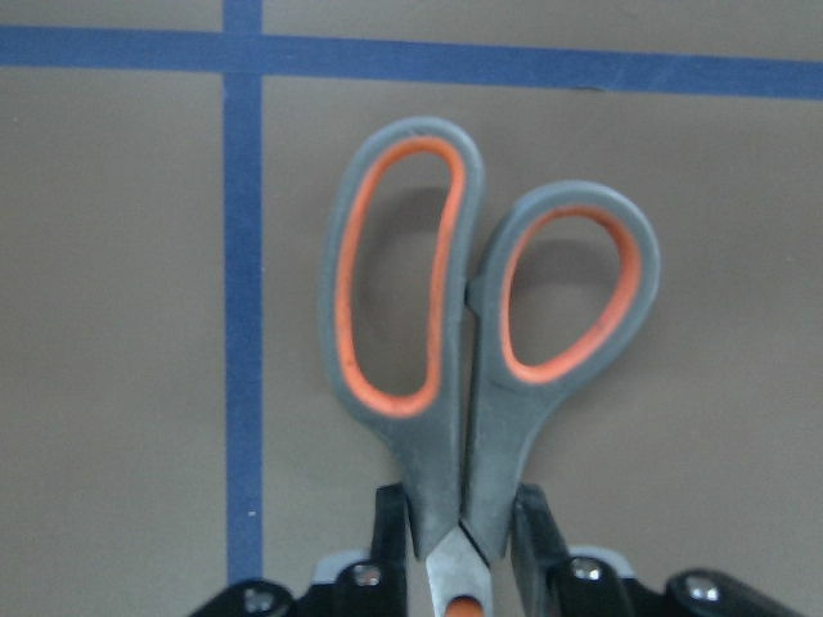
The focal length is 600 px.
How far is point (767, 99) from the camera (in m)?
0.161
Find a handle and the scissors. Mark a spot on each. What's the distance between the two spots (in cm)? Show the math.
Handle: pixel (418, 423), depth ≈ 14.4 cm
Scissors: pixel (461, 489), depth ≈ 14.9 cm
Offset across the image ≈ 2.0 cm
Depth offset = 14.9 − 14.4 = 0.5 cm
Distance = √(offset across the image² + depth offset²) = √(2.0² + 0.5²) = 2.1 cm
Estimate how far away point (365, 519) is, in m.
0.172
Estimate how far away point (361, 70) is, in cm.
15.7
